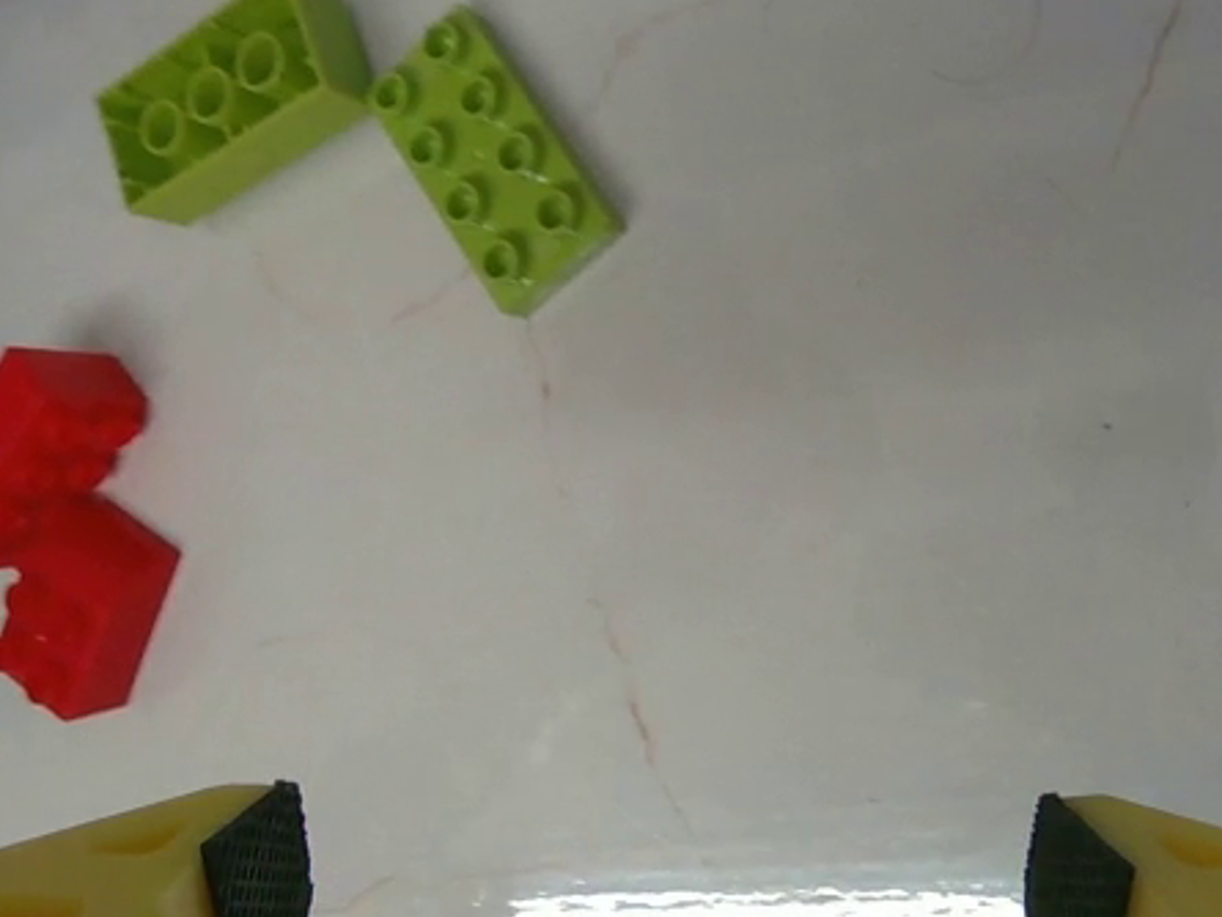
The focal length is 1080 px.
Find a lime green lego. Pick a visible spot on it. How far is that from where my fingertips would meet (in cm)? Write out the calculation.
Where the fingertips would meet: pixel (669, 841), depth ≈ 9.4 cm
Lime green lego: pixel (270, 72), depth ≈ 25.0 cm
Ahead = object depth - fingertip depth = 25.0 - 9.4 = 15.6 cm
Right of the fingertips ≈ -9.1 cm
Down from the fingertips ≈ -12.3 cm
Straight-line distance = √(ahead² + right² + down²) = √(15.6² + (-9.1)² + (-12.3)²) = 21.9 cm
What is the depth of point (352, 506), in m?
0.259
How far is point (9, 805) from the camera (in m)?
0.307
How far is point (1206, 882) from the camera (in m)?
0.073
